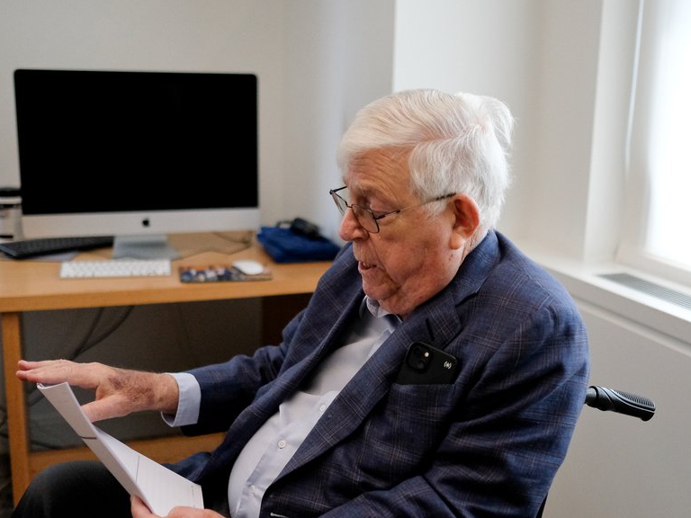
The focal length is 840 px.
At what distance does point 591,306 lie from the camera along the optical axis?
1966 mm

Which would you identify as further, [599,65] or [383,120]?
[599,65]

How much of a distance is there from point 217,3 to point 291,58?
31cm

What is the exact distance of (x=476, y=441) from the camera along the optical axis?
1.17m

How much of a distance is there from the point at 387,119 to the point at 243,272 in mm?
1190

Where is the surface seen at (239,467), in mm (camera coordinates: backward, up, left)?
(-1474, -365, 185)

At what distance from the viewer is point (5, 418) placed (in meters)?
2.91

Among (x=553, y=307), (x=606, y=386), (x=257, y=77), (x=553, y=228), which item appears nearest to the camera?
(x=553, y=307)

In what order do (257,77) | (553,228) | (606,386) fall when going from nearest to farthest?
(606,386) → (553,228) → (257,77)

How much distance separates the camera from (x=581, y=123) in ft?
7.03

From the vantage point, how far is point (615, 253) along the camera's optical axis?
2.18 metres

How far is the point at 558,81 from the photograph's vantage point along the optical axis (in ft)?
7.35

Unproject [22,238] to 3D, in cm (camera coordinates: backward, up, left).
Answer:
(-268, 6, 102)

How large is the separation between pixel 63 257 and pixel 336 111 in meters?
0.93

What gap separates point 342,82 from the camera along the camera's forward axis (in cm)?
253

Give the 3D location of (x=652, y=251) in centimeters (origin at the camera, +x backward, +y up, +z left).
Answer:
(-207, 2, -76)

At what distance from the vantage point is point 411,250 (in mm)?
1294

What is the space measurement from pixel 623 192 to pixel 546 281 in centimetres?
99

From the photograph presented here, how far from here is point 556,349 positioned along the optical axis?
3.89ft

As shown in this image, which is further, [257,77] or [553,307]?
[257,77]

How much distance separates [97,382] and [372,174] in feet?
2.05

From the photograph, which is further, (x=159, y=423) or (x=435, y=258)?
(x=159, y=423)

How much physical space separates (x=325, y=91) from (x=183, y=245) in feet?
2.24
